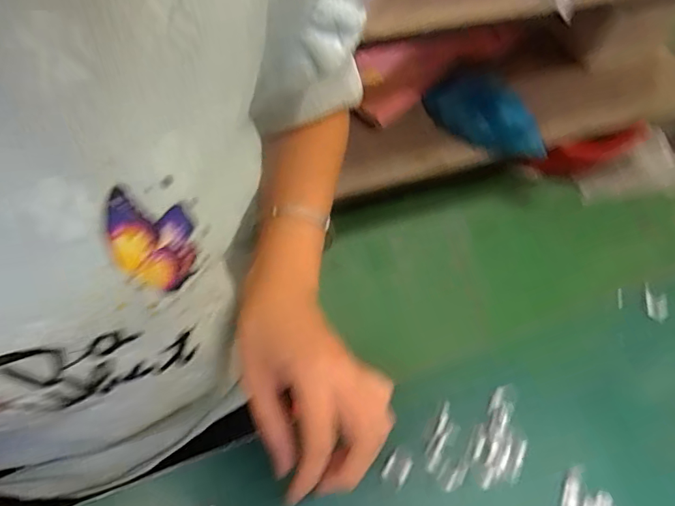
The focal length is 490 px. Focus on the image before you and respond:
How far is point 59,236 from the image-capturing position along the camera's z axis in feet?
0.615

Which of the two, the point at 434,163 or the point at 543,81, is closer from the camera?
the point at 434,163

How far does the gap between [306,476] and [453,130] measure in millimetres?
1086

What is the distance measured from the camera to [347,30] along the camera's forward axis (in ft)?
0.918

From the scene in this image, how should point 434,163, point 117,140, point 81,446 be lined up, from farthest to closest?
point 434,163
point 81,446
point 117,140

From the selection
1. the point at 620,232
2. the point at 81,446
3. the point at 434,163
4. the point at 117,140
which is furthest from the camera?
the point at 620,232

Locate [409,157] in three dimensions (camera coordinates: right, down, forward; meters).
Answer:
(0.177, -0.235, 1.213)

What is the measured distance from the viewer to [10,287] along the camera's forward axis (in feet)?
0.605

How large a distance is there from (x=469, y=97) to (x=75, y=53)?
1156mm

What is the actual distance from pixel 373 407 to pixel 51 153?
0.208 meters

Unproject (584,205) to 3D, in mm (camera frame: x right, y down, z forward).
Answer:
(698, -134, 1392)

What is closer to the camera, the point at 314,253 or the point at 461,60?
the point at 314,253

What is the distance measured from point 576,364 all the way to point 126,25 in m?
1.229

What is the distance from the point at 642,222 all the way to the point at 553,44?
21.43 inches

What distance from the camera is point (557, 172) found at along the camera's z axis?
4.816 ft

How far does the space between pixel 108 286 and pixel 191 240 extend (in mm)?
39

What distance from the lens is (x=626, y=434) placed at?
105.4 centimetres

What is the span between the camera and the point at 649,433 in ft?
3.387

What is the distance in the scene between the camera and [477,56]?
125.9cm

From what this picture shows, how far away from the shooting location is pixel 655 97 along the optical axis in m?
1.442

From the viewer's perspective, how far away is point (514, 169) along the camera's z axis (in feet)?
4.706

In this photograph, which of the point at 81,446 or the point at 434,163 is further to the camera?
the point at 434,163

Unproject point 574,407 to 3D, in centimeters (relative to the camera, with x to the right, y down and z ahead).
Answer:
(54.2, 35.3, 112.5)
